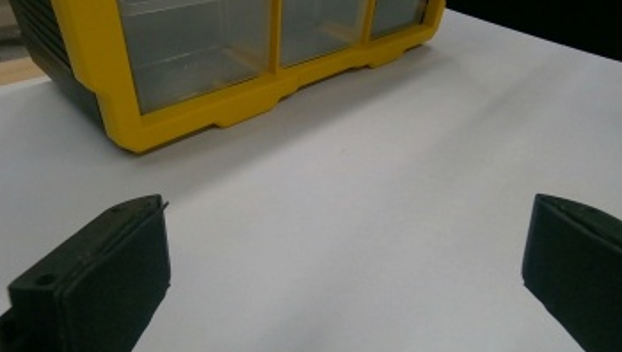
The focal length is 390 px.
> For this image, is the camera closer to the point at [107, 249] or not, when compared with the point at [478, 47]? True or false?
true
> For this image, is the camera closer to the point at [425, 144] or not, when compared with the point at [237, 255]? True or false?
false
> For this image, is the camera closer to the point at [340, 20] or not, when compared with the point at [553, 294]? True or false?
false
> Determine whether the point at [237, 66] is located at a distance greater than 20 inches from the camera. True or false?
false
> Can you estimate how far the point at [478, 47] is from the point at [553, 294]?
Somewhere around 19 inches.
